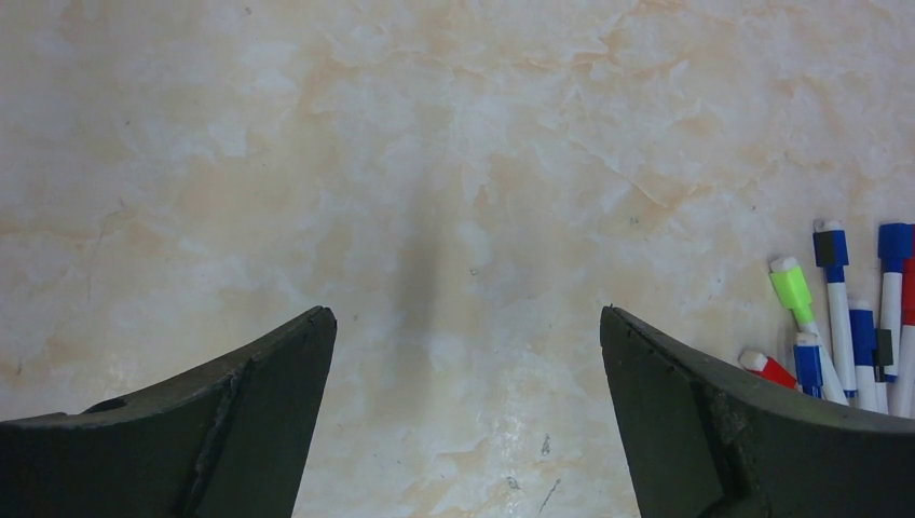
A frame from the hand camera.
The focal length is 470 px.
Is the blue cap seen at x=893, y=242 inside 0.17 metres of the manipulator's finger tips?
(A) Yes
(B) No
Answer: B
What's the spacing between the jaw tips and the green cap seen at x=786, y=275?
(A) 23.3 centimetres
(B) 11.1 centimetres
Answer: A
